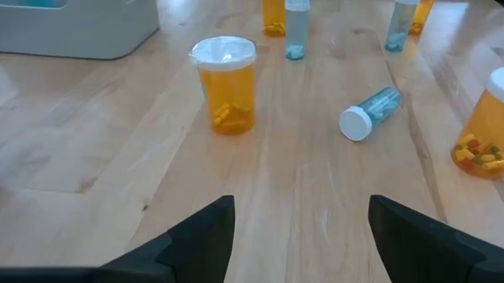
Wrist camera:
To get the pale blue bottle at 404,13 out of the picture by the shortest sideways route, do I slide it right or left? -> right
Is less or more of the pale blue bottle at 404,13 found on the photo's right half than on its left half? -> more
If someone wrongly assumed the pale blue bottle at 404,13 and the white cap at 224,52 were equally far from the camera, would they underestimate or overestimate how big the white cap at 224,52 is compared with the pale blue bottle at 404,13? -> overestimate
